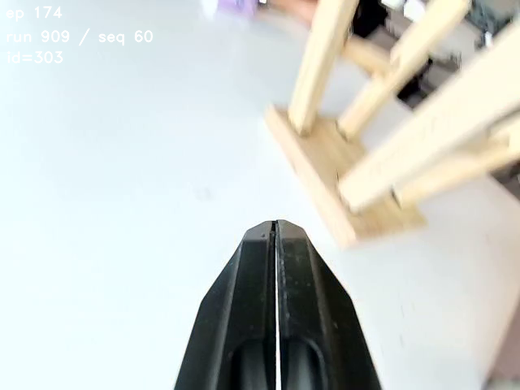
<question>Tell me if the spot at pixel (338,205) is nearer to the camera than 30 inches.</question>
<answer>Yes</answer>
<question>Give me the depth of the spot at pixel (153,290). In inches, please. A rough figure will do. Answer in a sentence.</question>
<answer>The photo places the spot at pixel (153,290) at a depth of 7 inches.</answer>
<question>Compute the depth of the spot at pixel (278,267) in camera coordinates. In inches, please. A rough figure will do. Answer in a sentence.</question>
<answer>The distance from the camera to the spot at pixel (278,267) comes out to 3 inches.</answer>
